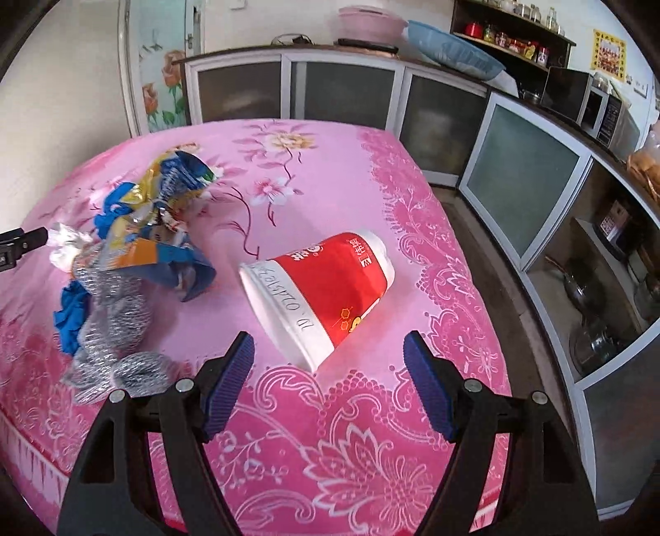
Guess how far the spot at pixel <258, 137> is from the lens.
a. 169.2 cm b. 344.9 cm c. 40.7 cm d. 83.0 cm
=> c.
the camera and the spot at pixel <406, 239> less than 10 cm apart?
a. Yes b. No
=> b.
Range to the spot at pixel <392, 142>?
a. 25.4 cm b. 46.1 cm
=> b.
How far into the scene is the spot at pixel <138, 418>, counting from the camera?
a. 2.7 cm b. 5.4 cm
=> b.
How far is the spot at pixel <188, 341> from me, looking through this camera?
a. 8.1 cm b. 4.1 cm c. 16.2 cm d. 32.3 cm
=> c.
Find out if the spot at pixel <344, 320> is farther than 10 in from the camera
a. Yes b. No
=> b.
